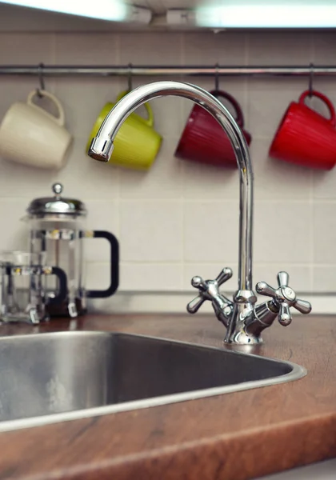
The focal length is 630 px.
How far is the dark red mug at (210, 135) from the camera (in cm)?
117.3
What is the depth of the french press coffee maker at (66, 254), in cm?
117.2
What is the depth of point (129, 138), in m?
1.19
